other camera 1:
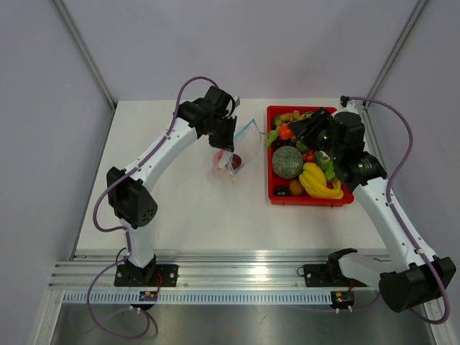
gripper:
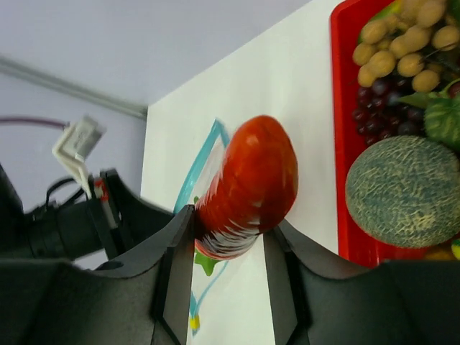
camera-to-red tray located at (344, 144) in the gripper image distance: 357 mm.
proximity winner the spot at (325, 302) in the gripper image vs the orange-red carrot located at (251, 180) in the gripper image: The spot at (325, 302) in the gripper image.
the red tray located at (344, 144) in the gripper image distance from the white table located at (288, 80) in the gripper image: 237 mm.
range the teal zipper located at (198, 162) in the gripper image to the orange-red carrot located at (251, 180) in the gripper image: 614 mm.
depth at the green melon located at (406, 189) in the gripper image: 256 mm.
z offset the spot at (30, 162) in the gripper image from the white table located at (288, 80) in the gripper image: 183 mm.
